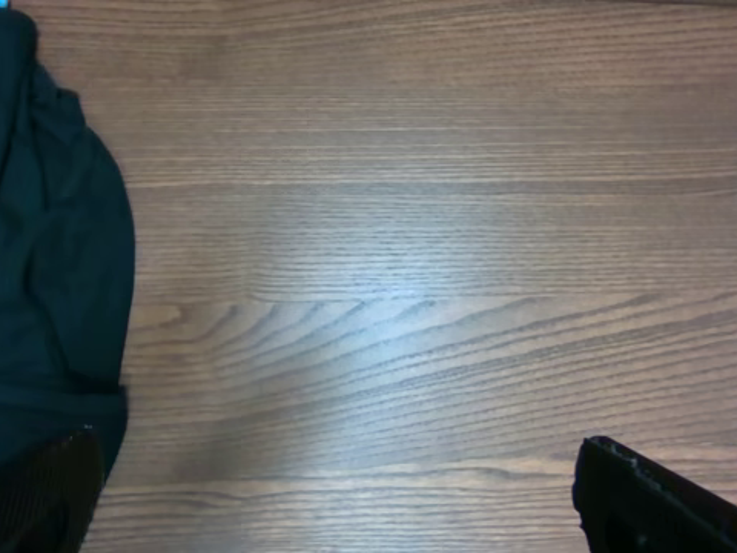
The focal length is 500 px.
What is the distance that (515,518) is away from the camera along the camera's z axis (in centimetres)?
37.2

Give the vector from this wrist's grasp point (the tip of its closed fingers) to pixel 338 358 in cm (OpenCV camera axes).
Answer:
(-1.6, 2.6, 27.0)

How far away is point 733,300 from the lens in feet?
1.396

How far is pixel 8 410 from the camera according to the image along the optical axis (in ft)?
0.989

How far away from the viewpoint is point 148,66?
36.8cm

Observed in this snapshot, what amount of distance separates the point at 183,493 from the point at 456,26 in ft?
1.365

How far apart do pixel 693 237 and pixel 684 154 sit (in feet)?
0.235

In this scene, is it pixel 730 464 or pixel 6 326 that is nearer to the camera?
pixel 6 326

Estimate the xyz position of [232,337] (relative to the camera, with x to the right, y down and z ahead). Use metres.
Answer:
(-0.098, 0.044, 0.354)

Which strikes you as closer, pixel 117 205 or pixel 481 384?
pixel 117 205

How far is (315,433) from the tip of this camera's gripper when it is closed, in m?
0.274

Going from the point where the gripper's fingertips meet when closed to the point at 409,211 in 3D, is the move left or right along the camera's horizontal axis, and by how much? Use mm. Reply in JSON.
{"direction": "right", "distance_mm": 37}

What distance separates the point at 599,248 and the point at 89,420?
1.303ft

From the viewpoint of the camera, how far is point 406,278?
381 millimetres

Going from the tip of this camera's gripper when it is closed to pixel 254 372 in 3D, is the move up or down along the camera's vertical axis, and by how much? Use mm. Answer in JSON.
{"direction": "down", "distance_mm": 35}

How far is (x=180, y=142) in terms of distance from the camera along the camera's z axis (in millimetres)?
365

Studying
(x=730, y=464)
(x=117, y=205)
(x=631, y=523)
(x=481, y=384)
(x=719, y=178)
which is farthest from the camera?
(x=719, y=178)

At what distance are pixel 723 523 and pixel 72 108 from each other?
1.337 feet

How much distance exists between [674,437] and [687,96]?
288 millimetres

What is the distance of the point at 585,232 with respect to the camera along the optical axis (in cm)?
41.1

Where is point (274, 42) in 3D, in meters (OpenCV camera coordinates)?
(-0.075, -0.184, 0.387)

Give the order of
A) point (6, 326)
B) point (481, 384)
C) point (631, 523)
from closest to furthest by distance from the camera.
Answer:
point (631, 523) → point (6, 326) → point (481, 384)

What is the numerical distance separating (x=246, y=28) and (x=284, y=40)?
0.102 ft

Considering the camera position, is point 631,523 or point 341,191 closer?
point 631,523

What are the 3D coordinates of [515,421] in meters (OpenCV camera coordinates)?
(0.110, 0.109, 0.381)

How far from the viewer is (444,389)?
0.375 m

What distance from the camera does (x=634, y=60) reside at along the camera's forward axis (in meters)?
0.440
